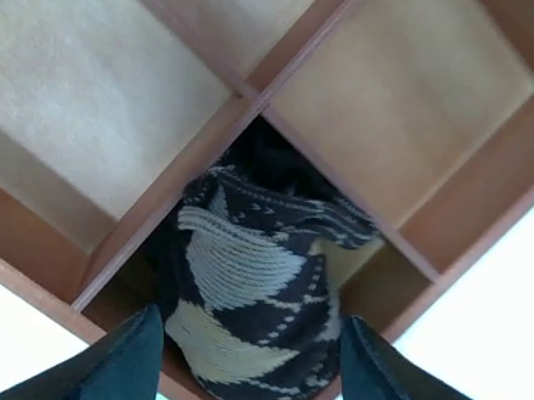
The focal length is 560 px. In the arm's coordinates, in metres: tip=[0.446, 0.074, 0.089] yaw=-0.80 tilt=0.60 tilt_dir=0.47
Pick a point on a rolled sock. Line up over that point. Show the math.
Rolled sock: at (249, 306)
Spot straight below the gripper: (243, 303)
Error right in the image ≈ 0.002 m
Error up in the image ≈ -0.002 m
Image right, in the arm's axes = (cos(yaw), sin(yaw)) = (cos(-0.80), sin(-0.80)) = (0.697, -0.717)
Image up, in the arm's axes = (-sin(yaw), cos(yaw)) = (0.717, 0.697)
Move = error right × image right + error up × image up = 0.002 × (0.697, -0.717) + (-0.002) × (0.717, 0.697) = (0.000, -0.003) m
New position = tip + move = (0.446, 0.074) + (0.000, -0.003) = (0.446, 0.071) m
Length of the move = √(0.000² + (-0.003)²) = 0.003 m
Lined up already (within 0.02 m)? 0.003 < 0.02, so yes
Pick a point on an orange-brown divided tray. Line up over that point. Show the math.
Orange-brown divided tray: at (5, 257)
Spot straight below the gripper: (243, 303)
Error right in the image ≈ -0.067 m
Error up in the image ≈ 0.012 m
Image right, in the arm's axes = (cos(yaw), sin(yaw)) = (cos(-0.80), sin(-0.80)) = (0.697, -0.717)
Image up, in the arm's axes = (-sin(yaw), cos(yaw)) = (0.717, 0.697)
Move = error right × image right + error up × image up = -0.067 × (0.697, -0.717) + 0.012 × (0.717, 0.697) = (-0.038, 0.056) m
New position = tip + move = (0.446, 0.074) + (-0.038, 0.056) = (0.408, 0.130) m
Length of the move = √((-0.038)² + 0.056²) = 0.068 m
Lined up already (within 0.02 m)? 0.068 ≥ 0.02, so no
